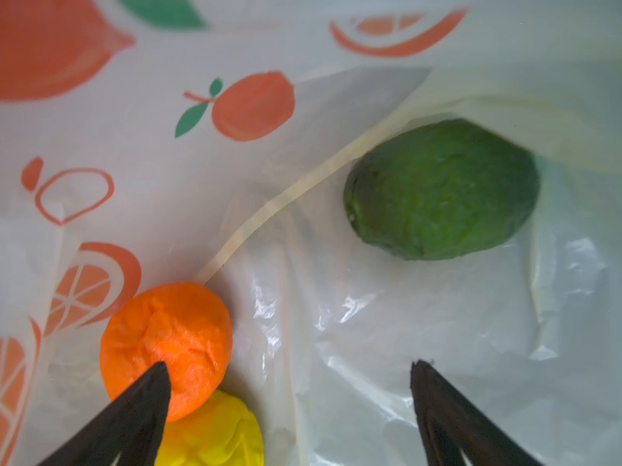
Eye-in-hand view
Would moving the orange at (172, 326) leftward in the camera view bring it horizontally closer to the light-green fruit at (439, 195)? no
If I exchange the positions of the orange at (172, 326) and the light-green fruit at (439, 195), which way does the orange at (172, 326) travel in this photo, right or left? right
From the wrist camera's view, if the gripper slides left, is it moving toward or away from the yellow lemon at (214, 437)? toward
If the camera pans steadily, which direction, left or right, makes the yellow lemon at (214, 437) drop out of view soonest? right
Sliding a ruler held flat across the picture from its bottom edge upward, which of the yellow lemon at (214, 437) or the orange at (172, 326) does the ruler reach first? the yellow lemon
